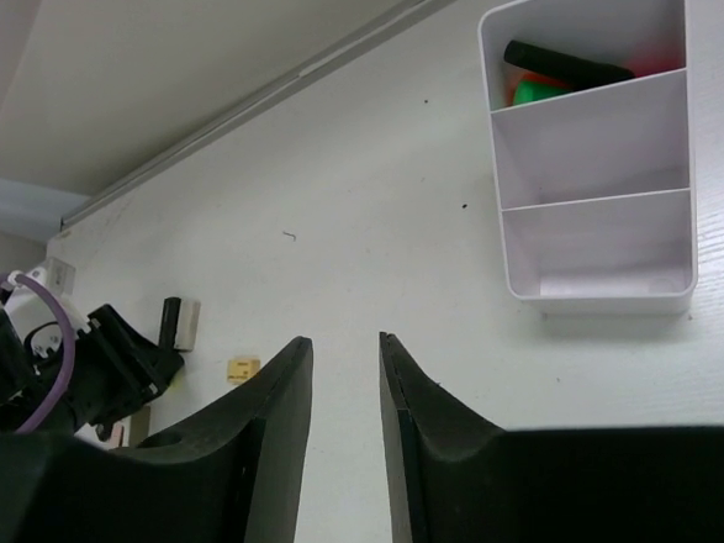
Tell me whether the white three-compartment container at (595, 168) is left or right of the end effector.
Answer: right
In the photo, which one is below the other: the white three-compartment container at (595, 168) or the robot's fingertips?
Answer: The robot's fingertips
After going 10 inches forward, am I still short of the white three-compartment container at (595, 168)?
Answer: No
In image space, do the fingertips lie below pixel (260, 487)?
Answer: No
